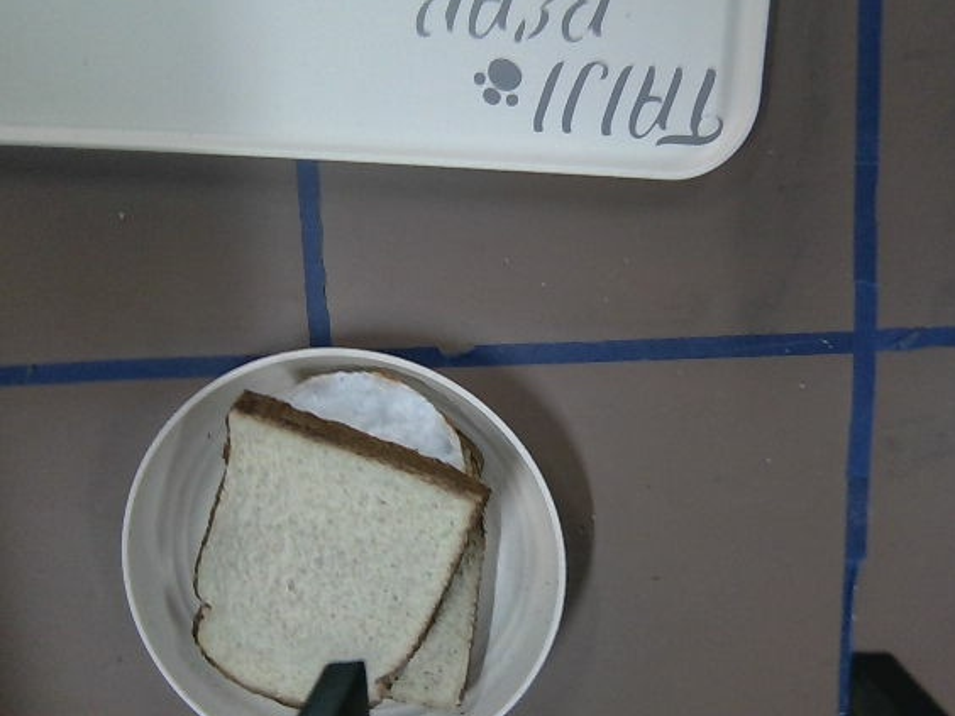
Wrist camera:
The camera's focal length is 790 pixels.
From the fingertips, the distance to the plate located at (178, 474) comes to 267 mm.
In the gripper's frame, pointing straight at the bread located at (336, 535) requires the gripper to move down.
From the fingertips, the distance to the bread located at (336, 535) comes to 198 mm.
